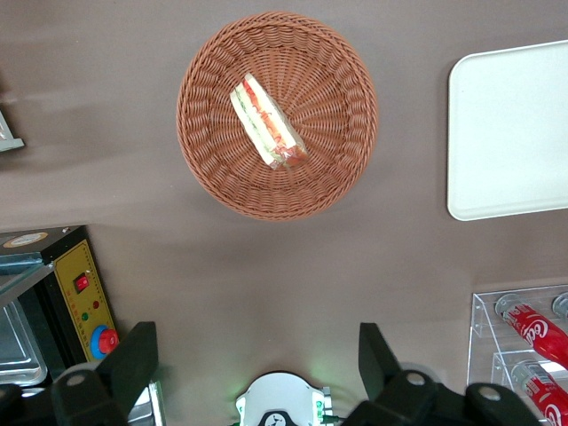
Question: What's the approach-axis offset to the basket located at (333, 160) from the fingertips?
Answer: 41.2 cm

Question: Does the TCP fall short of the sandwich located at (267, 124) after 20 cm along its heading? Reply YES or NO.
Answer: YES

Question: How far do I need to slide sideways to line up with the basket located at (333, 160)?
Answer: 9.0 cm to the right

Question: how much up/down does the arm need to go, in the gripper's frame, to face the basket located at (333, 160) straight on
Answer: 7.8 cm up

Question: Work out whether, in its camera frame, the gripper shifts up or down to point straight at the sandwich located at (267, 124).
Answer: Up

